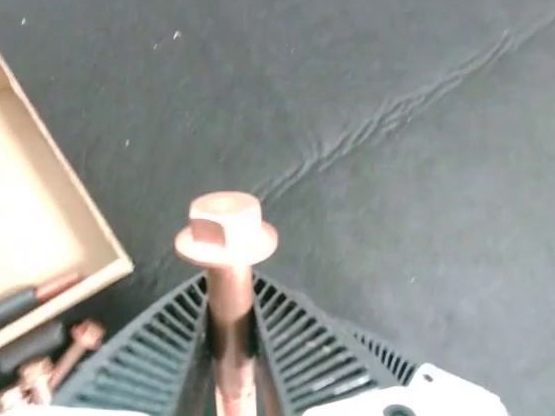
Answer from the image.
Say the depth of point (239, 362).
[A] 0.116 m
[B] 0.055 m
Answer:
A
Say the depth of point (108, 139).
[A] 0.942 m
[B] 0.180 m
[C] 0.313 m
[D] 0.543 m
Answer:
C
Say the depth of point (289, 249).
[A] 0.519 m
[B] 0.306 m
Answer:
B
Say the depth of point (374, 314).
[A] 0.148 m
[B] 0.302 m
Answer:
B
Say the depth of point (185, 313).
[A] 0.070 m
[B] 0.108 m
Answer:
B
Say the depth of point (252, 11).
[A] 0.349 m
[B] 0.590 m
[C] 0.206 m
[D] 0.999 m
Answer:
A
